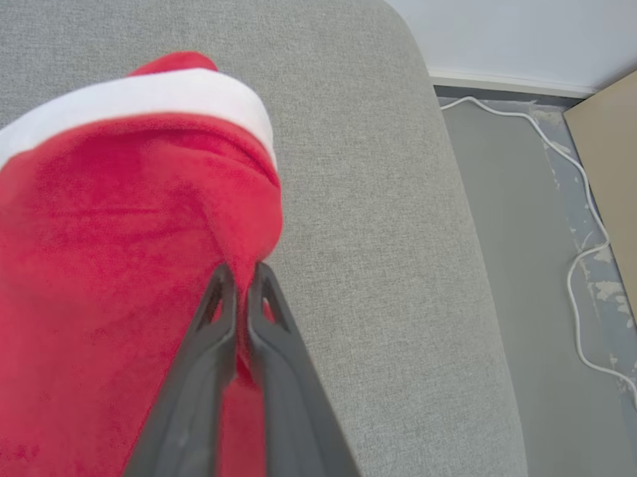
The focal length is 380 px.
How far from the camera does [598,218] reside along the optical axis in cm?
89.3

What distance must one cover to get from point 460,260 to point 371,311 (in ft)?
0.313

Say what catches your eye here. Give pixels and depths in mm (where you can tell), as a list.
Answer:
- grey floor (519, 228): 805 mm
- white cable (570, 292)
- garment (70, 266)

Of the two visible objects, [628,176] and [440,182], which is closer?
[440,182]

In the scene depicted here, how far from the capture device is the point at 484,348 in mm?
289

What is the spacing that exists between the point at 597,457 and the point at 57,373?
0.885m

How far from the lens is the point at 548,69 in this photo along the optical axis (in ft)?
2.631

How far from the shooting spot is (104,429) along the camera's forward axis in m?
0.138

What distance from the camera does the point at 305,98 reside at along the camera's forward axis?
27.2cm

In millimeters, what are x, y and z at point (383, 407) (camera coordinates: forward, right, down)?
(234, 37, 100)

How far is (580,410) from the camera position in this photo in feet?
2.402

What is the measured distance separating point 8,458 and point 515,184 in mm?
894

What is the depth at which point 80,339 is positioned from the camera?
0.135 metres

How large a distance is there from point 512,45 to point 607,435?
70.7 cm

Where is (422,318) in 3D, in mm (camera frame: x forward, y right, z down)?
(265, 67, 53)

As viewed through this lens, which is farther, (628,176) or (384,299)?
(628,176)

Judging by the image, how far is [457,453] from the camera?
9.99 inches

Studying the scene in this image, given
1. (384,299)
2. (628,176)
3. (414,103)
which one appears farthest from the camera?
(628,176)
